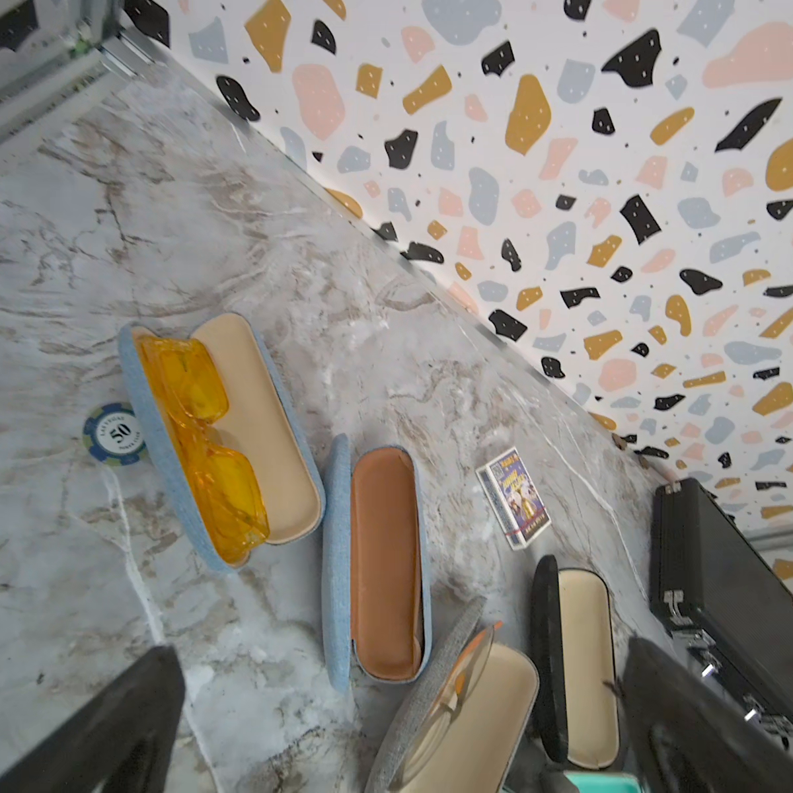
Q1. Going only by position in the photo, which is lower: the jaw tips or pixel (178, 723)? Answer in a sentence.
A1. Pixel (178, 723) is lower in the photo.

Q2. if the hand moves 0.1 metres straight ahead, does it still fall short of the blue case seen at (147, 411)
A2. yes

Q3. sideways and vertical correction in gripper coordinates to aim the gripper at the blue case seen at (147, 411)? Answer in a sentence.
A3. To line the gripper up with the blue case seen at (147, 411) in its own frame, it should move 145 millimetres to the left and 27 millimetres down.

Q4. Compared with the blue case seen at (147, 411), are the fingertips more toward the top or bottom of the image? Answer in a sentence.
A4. The fingertips are closer to the bottom edge than the blue case seen at (147, 411).

